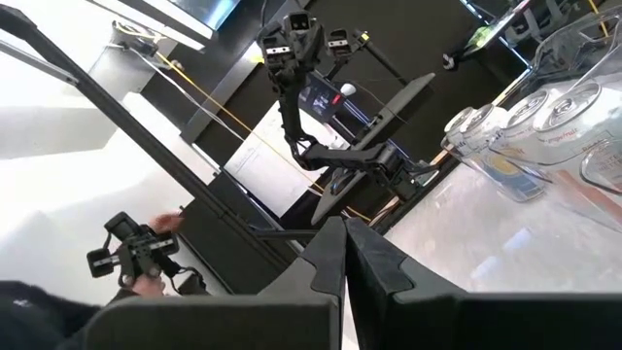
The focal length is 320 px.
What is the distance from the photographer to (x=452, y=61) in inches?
103.04

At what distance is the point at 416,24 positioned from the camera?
2.71 meters

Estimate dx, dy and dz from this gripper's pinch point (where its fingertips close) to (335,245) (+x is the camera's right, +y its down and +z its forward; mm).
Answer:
(-6, -1, -27)

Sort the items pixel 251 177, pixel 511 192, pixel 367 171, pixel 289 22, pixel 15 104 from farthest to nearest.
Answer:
1. pixel 251 177
2. pixel 15 104
3. pixel 367 171
4. pixel 289 22
5. pixel 511 192

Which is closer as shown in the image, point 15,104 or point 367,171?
point 367,171

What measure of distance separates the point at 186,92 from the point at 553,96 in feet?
11.92

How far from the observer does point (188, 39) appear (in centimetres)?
248.8

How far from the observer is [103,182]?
298.4cm

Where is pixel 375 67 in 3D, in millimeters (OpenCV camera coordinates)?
(467, -873, 2552)

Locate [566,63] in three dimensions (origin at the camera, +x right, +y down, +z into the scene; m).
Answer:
(0.465, -0.211, 0.589)

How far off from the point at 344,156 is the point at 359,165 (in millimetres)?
54

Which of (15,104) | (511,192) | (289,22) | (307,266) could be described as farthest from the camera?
(15,104)

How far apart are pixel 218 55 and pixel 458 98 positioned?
2.42 metres

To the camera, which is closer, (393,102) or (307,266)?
(307,266)

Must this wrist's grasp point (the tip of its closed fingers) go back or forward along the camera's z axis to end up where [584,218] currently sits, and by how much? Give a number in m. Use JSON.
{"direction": "forward", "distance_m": 0.229}

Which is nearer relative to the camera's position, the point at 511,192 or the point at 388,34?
the point at 511,192

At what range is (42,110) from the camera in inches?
98.66

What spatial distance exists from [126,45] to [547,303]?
354.7 cm

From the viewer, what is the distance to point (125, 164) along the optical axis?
10.936 ft

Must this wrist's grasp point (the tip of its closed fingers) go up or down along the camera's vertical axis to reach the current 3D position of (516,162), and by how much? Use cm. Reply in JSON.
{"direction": "up", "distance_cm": 3.3}

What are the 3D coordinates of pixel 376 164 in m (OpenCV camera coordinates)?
(0.136, -0.026, 0.734)

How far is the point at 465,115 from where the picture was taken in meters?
0.50

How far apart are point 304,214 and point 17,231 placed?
2275 mm

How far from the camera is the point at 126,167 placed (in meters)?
3.31

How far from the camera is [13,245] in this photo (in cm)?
215.2

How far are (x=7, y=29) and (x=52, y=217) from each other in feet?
7.46

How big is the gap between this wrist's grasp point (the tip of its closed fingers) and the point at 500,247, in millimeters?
384
